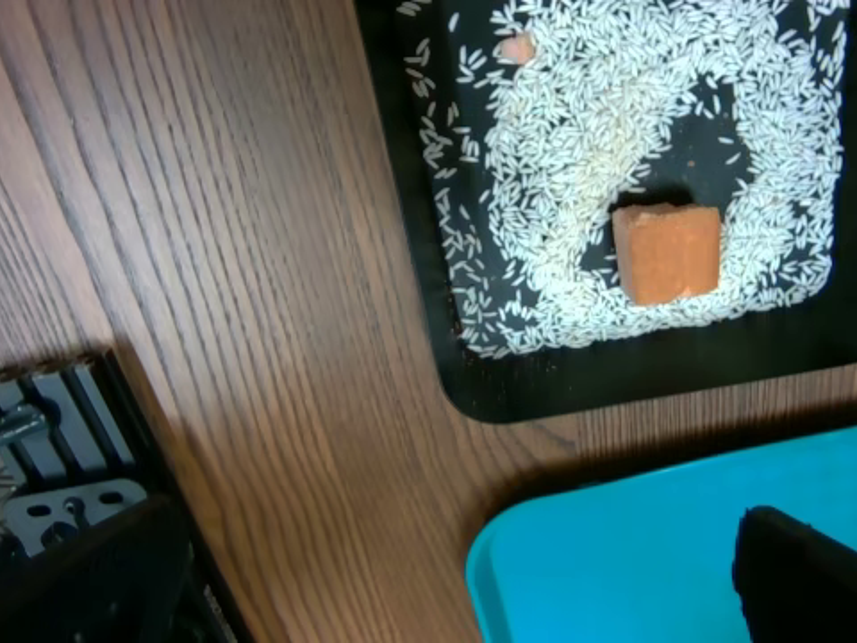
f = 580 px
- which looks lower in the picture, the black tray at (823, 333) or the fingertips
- The fingertips
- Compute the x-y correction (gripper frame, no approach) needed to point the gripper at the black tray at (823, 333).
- Right 16.5 cm, down 4.7 cm
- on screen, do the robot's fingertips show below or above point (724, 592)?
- Above
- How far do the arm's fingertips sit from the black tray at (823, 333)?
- Approx. 23.7 cm
